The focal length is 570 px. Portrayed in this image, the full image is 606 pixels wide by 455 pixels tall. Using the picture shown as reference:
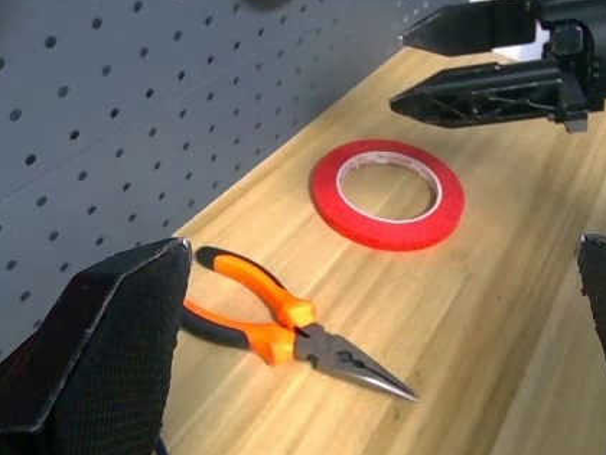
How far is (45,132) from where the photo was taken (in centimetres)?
25.9

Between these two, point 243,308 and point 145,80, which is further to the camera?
point 243,308

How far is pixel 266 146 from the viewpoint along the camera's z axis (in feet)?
1.422

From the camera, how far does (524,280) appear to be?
371 mm

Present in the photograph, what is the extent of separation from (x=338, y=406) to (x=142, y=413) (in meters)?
0.236

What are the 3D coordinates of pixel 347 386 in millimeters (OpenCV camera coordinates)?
(24, 87, 312)

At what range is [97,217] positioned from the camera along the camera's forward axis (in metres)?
0.313

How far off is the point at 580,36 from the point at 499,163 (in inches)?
8.12

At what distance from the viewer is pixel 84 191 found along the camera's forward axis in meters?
0.297

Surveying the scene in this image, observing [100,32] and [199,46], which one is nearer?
[100,32]

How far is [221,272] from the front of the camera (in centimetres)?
35.8

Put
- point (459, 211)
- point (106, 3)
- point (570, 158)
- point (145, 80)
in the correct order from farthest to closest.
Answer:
point (570, 158) > point (459, 211) > point (145, 80) > point (106, 3)

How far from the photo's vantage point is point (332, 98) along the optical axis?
49.3 cm

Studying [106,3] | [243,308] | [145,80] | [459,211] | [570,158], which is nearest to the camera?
[106,3]

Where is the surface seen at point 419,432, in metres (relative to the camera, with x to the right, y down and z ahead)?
(0.060, 0.107, 0.295)

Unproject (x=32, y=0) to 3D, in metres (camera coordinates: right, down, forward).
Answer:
(-0.106, -0.089, 0.223)

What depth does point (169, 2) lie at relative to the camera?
28.1 cm

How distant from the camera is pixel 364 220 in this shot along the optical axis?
0.392 meters

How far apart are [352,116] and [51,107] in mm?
283

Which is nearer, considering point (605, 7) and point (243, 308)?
point (605, 7)

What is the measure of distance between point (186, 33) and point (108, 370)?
262 mm

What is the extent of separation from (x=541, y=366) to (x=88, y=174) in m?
0.273

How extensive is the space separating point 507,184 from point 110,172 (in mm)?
296
